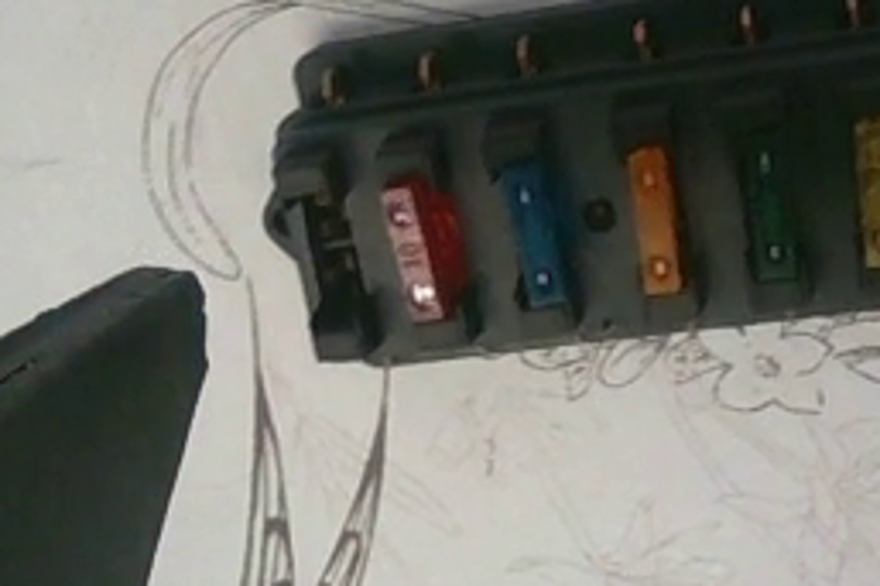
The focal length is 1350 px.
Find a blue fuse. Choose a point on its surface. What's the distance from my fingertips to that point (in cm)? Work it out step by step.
Where the fingertips would meet: at (551, 308), depth ≈ 14.9 cm
Blue fuse: at (529, 190), depth ≈ 18.0 cm
Forward = object depth - fingertip depth = 18.0 - 14.9 = 3.1 cm
Right of the fingertips ≈ -0.4 cm
Down from the fingertips ≈ -1.2 cm
Distance = sqrt(forward^2 + right^2 + down^2) = sqrt(3.1^2 + (-0.4)^2 + (-1.2)^2) = 3.3 cm
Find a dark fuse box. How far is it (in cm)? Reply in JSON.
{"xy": [741, 152], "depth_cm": 17.7}
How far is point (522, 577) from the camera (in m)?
0.235
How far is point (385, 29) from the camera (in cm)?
21.3
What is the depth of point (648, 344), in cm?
22.1
